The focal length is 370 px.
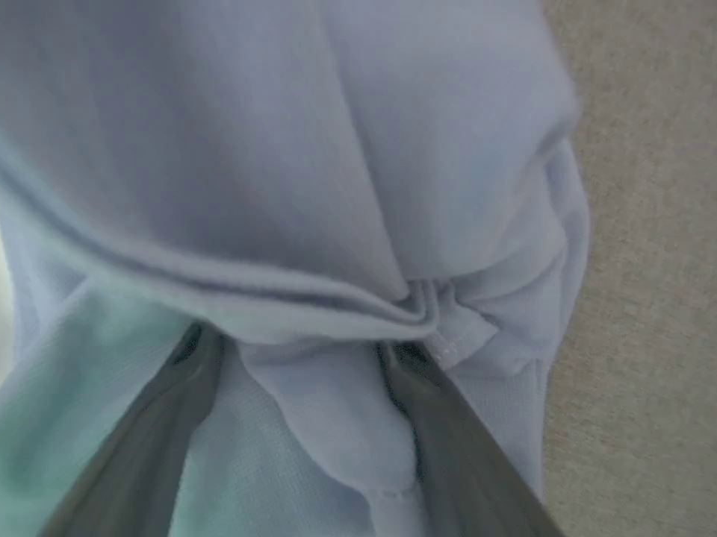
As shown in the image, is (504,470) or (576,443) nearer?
(504,470)

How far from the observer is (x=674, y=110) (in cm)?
13.2

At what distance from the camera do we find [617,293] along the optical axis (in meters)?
0.129

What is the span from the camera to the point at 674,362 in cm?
13.3

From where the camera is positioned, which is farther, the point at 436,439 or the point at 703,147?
the point at 703,147

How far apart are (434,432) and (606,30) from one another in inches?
5.62

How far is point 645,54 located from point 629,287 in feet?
0.262

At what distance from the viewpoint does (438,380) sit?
7.9 centimetres

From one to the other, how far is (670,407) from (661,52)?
12.1 cm

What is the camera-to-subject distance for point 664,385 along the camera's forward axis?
0.434 ft

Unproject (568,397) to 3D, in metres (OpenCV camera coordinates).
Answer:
(0.067, 0.042, 0.128)

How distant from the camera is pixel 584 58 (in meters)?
0.127

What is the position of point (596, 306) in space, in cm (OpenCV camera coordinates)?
(7.6, 1.2, 12.8)

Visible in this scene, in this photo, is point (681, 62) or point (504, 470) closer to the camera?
point (504, 470)

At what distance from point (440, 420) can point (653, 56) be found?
0.145 m

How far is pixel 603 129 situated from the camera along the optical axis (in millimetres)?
128

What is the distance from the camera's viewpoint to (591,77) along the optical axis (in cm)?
12.7

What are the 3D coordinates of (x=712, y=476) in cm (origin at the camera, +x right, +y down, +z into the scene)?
(12.4, 7.3, 13.7)

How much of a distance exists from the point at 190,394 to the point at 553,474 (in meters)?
0.122

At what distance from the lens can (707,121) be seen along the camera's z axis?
134mm

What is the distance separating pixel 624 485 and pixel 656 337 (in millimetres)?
51
